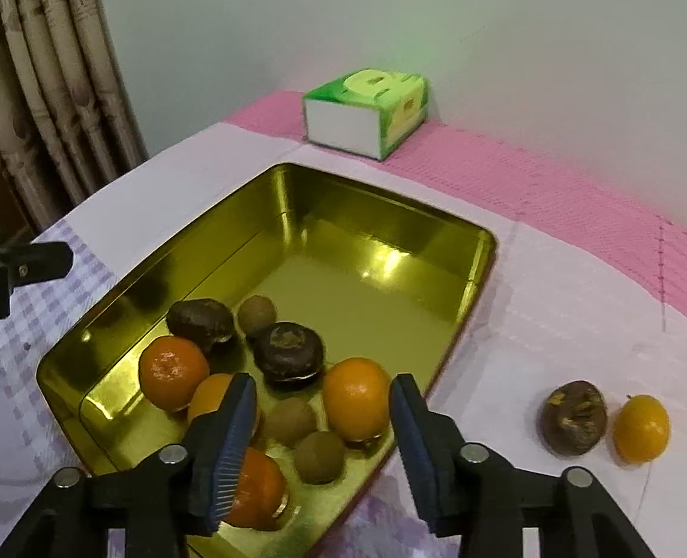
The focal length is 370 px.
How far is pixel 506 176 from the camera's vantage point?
13.65 inches

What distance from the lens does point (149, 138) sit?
945 mm

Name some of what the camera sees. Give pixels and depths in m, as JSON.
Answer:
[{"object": "gold tin", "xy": [180, 266], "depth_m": 0.231}, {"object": "orange", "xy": [357, 402], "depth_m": 0.162}, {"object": "dark fruit", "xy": [573, 417], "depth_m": 0.156}]

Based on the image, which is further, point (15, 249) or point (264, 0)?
point (264, 0)

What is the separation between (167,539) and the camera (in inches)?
1.88

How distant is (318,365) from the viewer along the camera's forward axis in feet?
0.634

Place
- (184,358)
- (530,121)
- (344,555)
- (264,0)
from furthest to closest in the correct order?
(264,0), (530,121), (184,358), (344,555)

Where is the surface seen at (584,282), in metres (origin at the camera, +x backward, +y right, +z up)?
(-0.246, 0.190, -0.002)

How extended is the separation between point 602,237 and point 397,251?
20.3 centimetres

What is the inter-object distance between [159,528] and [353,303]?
0.196m

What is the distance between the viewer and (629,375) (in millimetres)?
189

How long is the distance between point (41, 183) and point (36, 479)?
994 millimetres

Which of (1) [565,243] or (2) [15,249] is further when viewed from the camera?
(1) [565,243]

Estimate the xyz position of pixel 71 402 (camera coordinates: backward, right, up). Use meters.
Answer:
(-0.177, -0.170, -0.077)

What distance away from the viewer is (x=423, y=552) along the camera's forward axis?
0.444 ft

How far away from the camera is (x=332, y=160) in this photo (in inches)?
14.61

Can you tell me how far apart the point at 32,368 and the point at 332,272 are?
247 mm

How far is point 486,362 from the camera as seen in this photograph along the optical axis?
8.15 inches
